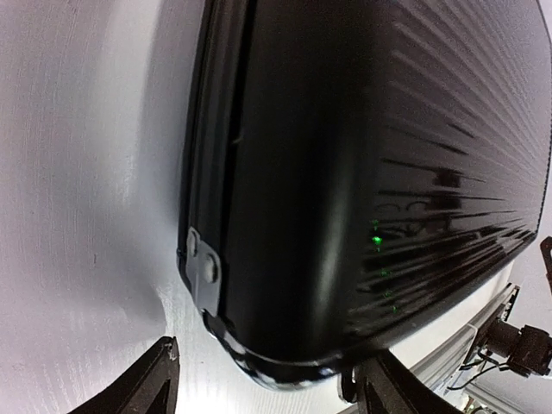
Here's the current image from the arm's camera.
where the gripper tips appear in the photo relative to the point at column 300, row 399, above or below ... above
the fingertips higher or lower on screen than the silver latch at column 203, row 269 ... lower
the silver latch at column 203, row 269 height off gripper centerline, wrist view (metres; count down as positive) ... -0.050
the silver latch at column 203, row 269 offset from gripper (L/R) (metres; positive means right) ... -0.013
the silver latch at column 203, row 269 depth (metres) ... 0.059
